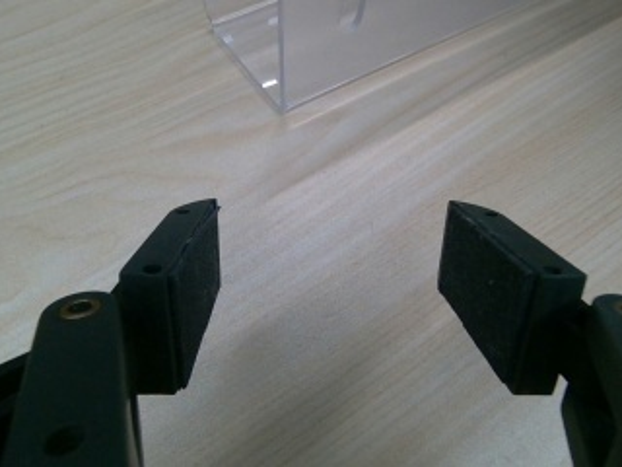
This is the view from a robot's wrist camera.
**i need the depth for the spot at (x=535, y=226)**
About 6.2 inches.

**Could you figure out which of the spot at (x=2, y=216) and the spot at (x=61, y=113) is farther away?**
The spot at (x=61, y=113).

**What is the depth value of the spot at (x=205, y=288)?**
About 3.6 inches.

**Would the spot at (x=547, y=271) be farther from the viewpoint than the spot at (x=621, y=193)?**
No.

